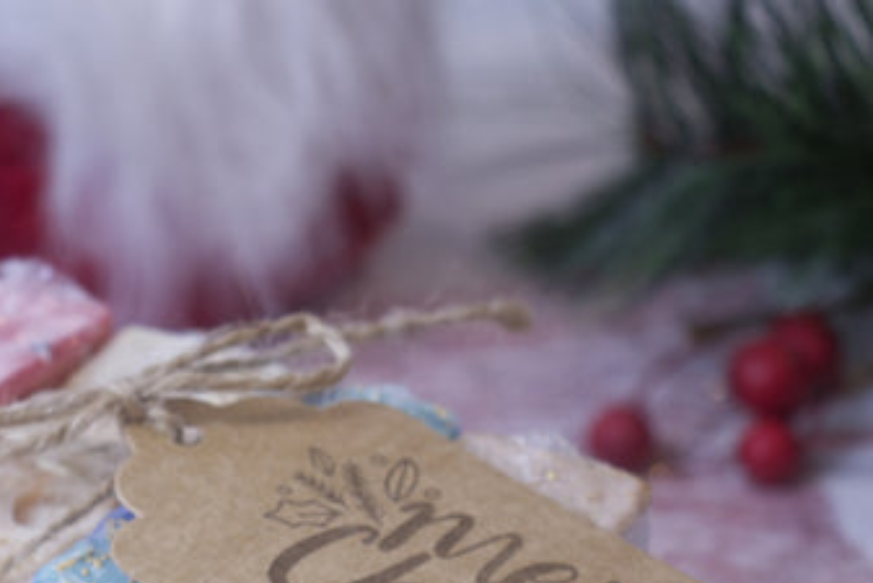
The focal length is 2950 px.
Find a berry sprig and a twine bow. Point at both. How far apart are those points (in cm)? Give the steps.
Berry sprig: at (752, 387), depth ≈ 50.7 cm
Twine bow: at (136, 395), depth ≈ 37.5 cm
Gap in the image plane ≈ 10.5 cm
Depth gap = 50.7 - 37.5 = 13.2 cm
Straight-line distance = √(gap in the image plane² + depth gap²) = √(10.5² + 13.2²) = 16.9 cm
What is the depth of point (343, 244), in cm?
54.9
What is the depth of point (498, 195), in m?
0.607
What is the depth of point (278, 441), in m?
0.376
